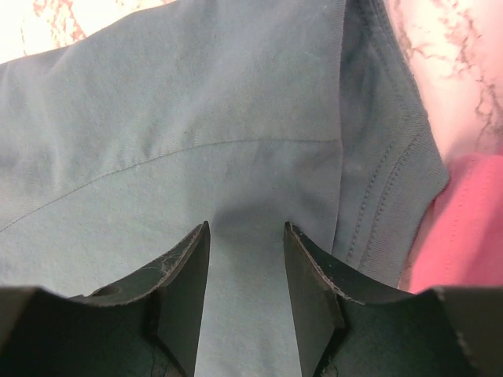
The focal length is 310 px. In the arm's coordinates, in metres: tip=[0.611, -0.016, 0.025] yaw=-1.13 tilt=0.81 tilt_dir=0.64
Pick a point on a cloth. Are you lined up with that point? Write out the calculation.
Cloth: pixel (248, 117)
Spot straight below the gripper: (247, 230)
Gap right in the picture: about 0.001 m
Gap up in the picture: about 0.055 m
Picture right, in the arm's axes = (cos(yaw), sin(yaw)) = (cos(-1.13), sin(-1.13)) = (0.427, -0.904)
Picture up, in the arm's axes = (-sin(yaw), cos(yaw)) = (0.904, 0.427)
Move = gap right * picture right + gap up * picture up = 0.001 * (0.427, -0.904) + 0.055 * (0.904, 0.427) = (0.050, 0.023) m
New position = tip + move = (0.611, -0.016) + (0.050, 0.023) = (0.661, 0.007) m
Distance to move = sqrt(0.050^2 + 0.023^2) = 0.055 m
Lined up (within 0.02 m)? 0.055 >= 0.02, so no
